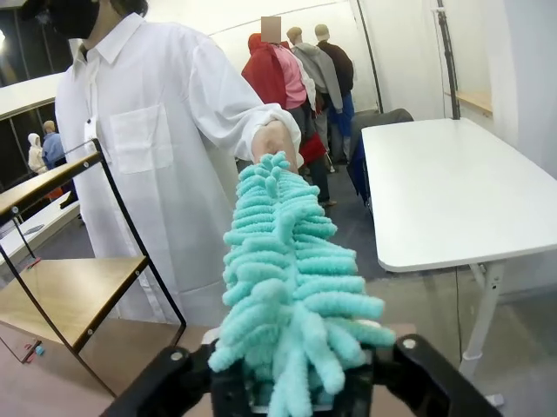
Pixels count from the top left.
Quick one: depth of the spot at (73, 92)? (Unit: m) 0.580
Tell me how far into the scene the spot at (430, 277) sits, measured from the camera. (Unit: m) 1.589
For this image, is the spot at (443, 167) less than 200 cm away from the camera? Yes
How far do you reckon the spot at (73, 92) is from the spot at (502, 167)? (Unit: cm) 119.1
